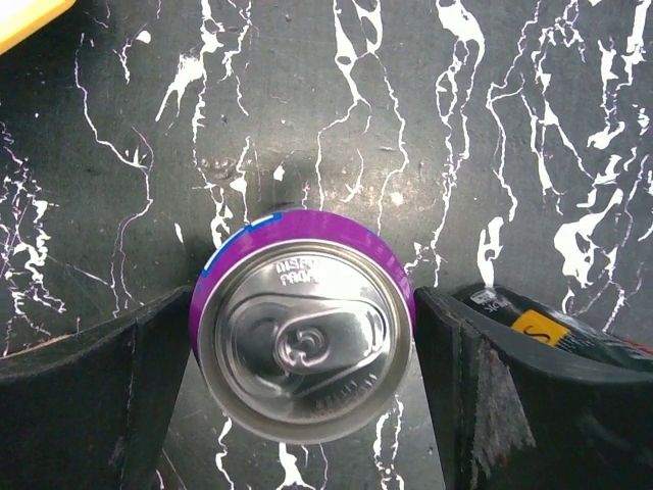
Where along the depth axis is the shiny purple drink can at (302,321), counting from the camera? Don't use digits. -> One hundred one millimetres.
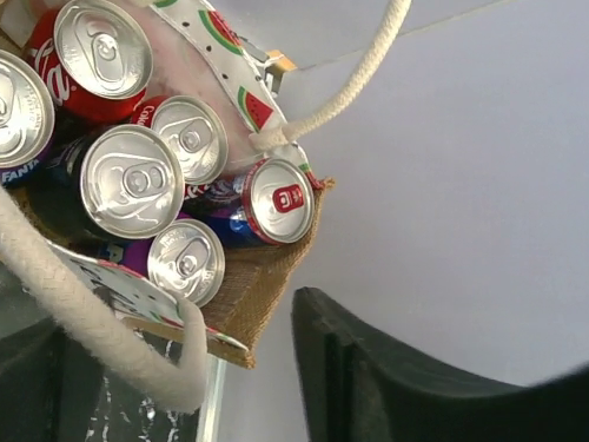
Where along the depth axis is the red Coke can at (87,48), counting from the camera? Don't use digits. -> Two hundred thirty-three millimetres.
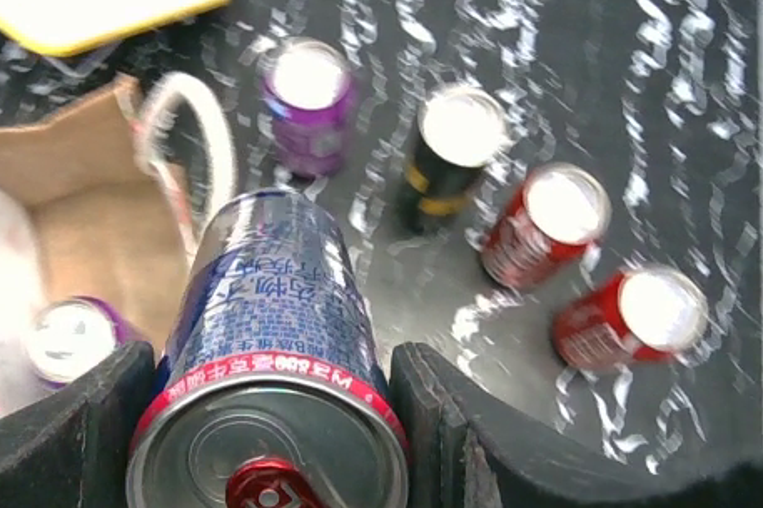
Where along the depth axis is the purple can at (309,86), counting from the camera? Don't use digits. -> Four hundred fifty-five millimetres.
